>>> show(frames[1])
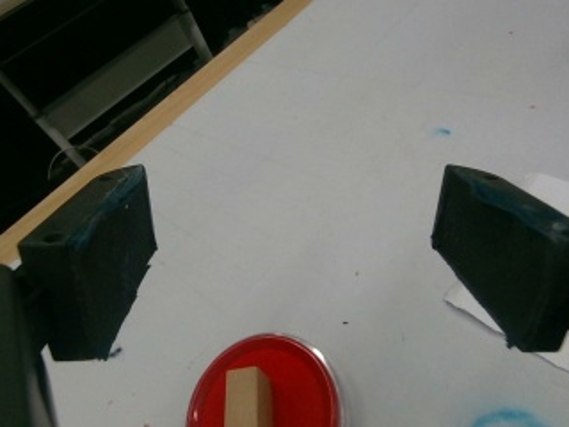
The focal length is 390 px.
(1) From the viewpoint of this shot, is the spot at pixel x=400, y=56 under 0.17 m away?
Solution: no
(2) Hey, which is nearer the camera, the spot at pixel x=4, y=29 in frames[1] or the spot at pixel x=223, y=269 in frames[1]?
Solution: the spot at pixel x=223, y=269 in frames[1]
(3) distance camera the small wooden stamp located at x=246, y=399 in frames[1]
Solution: around 0.163 m
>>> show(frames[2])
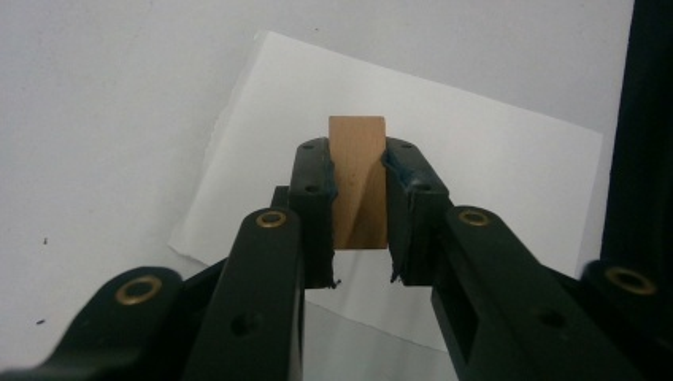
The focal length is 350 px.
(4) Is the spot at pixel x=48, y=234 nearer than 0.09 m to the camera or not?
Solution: no
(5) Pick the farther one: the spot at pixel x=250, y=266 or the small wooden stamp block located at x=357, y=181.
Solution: the small wooden stamp block located at x=357, y=181
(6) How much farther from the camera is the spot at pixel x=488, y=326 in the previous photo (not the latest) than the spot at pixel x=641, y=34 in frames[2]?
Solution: 0.041 m
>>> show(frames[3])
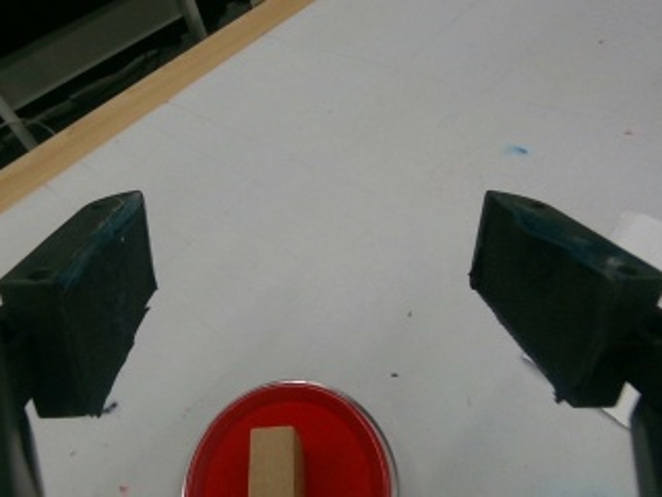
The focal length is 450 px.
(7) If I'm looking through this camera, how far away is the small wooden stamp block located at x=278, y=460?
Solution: around 0.143 m
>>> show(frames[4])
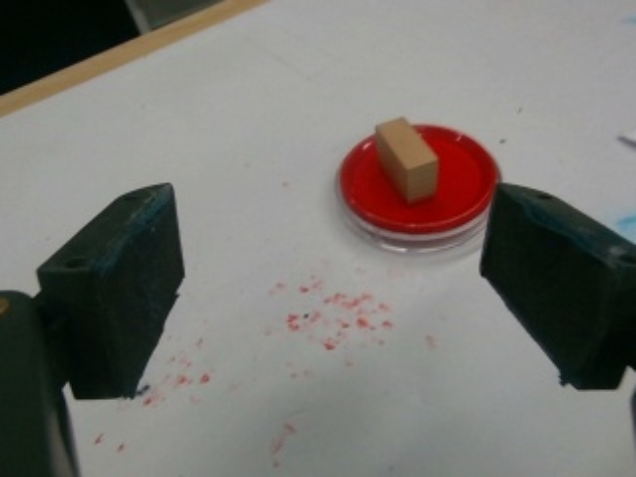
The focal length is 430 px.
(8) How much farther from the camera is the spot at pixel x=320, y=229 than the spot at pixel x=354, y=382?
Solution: around 0.053 m
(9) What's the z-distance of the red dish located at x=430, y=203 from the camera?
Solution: around 0.201 m
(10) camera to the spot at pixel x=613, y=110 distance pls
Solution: around 0.243 m
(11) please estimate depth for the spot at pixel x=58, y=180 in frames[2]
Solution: around 0.145 m
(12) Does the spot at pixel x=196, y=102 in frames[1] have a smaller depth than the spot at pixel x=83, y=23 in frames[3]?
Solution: yes
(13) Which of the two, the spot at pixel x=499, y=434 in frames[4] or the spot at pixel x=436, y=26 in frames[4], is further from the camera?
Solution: the spot at pixel x=436, y=26 in frames[4]
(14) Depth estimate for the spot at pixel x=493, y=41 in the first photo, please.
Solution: around 0.329 m
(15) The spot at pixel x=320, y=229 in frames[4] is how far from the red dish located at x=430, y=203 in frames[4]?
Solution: around 0.055 m
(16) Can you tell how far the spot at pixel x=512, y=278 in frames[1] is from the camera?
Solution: around 0.081 m
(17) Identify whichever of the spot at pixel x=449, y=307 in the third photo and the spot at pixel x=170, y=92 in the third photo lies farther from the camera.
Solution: the spot at pixel x=170, y=92 in the third photo
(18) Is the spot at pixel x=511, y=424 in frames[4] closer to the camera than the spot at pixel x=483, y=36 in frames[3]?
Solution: yes
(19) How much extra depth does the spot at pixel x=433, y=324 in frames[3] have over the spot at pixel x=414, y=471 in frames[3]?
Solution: around 0.038 m
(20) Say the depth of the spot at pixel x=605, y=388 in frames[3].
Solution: around 0.081 m
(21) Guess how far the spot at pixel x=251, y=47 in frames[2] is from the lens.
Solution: around 0.153 m
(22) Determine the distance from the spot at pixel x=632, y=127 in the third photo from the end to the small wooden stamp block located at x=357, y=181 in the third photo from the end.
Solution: around 0.123 m
